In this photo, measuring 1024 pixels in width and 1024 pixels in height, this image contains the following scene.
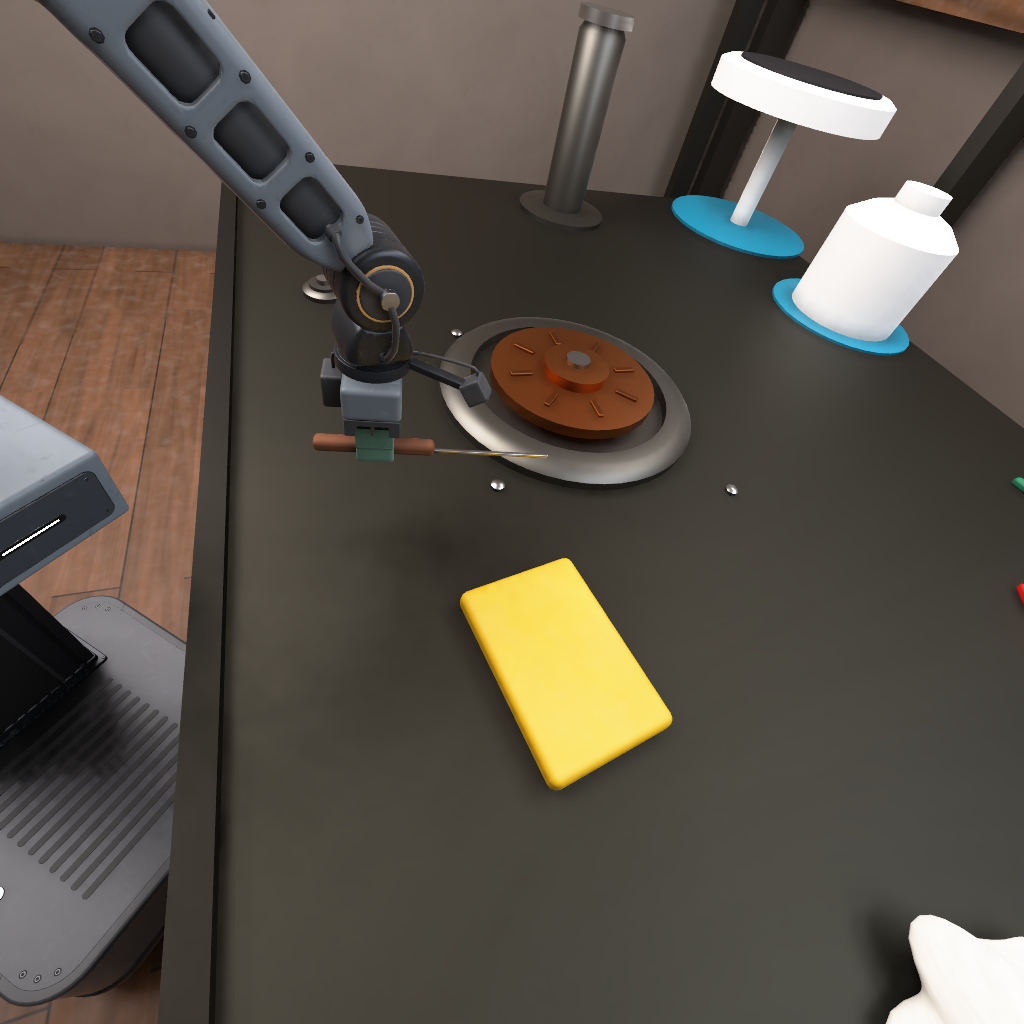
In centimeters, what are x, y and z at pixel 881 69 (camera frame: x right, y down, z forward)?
(135.4, -162.1, 185.5)

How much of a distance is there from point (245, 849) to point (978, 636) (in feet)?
3.009

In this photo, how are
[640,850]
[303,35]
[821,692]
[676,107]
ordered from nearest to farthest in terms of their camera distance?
[640,850]
[821,692]
[303,35]
[676,107]

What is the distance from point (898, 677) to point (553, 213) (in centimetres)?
131.0

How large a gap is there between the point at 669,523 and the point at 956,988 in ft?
1.658

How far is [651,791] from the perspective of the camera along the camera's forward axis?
49.5 cm

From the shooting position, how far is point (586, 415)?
0.778 meters

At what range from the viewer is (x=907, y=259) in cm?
109.8

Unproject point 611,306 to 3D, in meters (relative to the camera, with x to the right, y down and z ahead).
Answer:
(0.222, -0.458, 1.128)

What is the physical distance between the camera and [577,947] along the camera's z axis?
40.9cm

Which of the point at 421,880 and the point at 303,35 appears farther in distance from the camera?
the point at 303,35

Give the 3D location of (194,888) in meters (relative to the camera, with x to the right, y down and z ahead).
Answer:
(-0.237, 0.280, 0.377)

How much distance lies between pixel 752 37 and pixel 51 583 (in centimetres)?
343.8

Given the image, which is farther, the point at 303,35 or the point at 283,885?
the point at 303,35

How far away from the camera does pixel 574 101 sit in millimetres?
1212

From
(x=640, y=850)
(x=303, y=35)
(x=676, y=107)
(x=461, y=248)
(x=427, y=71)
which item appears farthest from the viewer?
(x=676, y=107)

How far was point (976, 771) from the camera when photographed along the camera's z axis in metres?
0.572

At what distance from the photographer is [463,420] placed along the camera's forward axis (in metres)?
0.760

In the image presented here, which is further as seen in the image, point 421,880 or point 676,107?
point 676,107

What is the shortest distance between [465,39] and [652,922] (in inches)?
109.74

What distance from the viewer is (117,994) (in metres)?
0.842

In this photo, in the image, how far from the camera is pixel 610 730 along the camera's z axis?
497 mm

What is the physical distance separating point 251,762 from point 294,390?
0.524 meters
